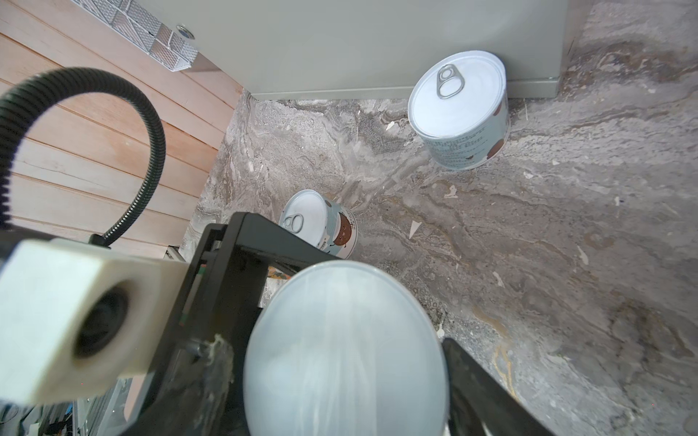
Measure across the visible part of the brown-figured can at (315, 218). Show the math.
Real span ≈ 9.4 cm
Endpoints: (286, 202), (356, 241)
Apparent span = √((356 − 286)² + (241 − 202)²) = 80 px
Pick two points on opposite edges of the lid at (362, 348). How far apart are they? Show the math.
Real span ≈ 7.4 cm
Endpoints: (247, 348), (441, 348)
Apparent span = 441 − 247 = 194 px
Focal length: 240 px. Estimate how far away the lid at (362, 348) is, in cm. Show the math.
Distance = focal length × real span / apparent span = 240 × 7.4 / 194 = 9.2 cm
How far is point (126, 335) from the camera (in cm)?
7.7
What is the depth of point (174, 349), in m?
0.120
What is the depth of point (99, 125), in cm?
51.1
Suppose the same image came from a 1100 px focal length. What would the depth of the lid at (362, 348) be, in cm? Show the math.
Distance = focal length × real span / apparent span = 1100 × 7.4 / 194 = 42.0 cm
